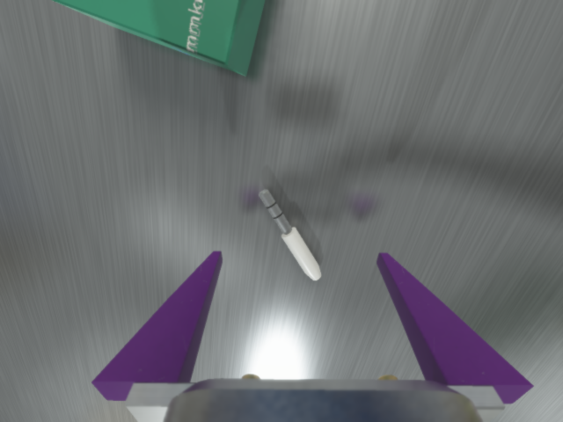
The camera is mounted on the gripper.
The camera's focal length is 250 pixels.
Find the depth of the spot at column 166, row 235. 0.166 m
Ranking the spot at column 74, row 387 and the spot at column 502, row 85 by distance from the camera, which comes out farther? the spot at column 74, row 387
Please compute the straight-line distance between the spot at column 47, row 27 and the plug near column 292, row 237. 0.167 m
